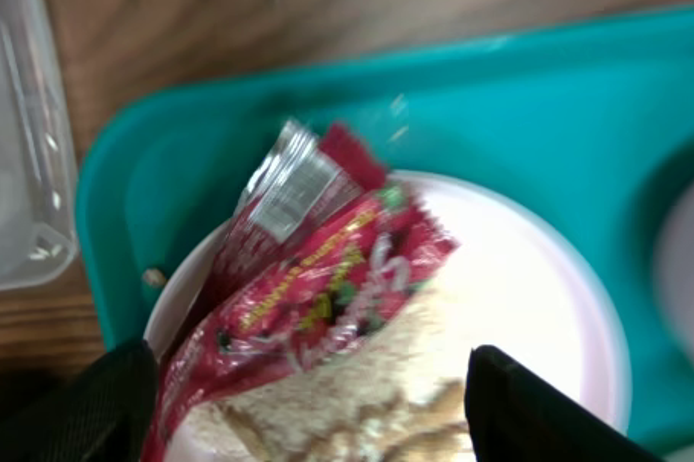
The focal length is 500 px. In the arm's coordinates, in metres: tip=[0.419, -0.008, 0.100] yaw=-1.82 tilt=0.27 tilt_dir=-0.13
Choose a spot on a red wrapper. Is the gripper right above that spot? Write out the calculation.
Red wrapper: at (322, 299)
Going straight down, the gripper lands at: (316, 256)
Error right in the image ≈ 0.002 m
Error up in the image ≈ -0.017 m
Image right, in the arm's axes = (cos(yaw), sin(yaw)) = (cos(-1.82), sin(-1.82)) = (-0.247, -0.969)
Image up, in the arm's axes = (-sin(yaw), cos(yaw)) = (0.969, -0.247)
Move = error right × image right + error up × image up = 0.002 × (-0.247, -0.969) + (-0.017) × (0.969, -0.247) = (-0.017, 0.002) m
New position = tip + move = (0.419, -0.008) + (-0.017, 0.002) = (0.402, -0.006) m
Distance to move = √((-0.017)² + 0.002²) = 0.017 m
Lined up (within 0.02 m)? 0.017 < 0.02, so yes
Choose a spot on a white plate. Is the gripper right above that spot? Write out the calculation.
White plate: at (543, 314)
Going straight down, the gripper lands at: (316, 256)
Error right in the image ≈ 0.089 m
Error up in the image ≈ -0.032 m
Image right, in the arm's axes = (cos(yaw), sin(yaw)) = (cos(-1.82), sin(-1.82)) = (-0.247, -0.969)
Image up, in the arm's axes = (-sin(yaw), cos(yaw)) = (0.969, -0.247)
Move = error right × image right + error up × image up = 0.089 × (-0.247, -0.969) + (-0.032) × (0.969, -0.247) = (-0.053, -0.078) m
New position = tip + move = (0.419, -0.008) + (-0.053, -0.078) = (0.366, -0.086) m
Distance to move = √((-0.053)² + (-0.078)²) = 0.094 m
Lined up (within 0.02 m)? 0.094 ≥ 0.02, so no
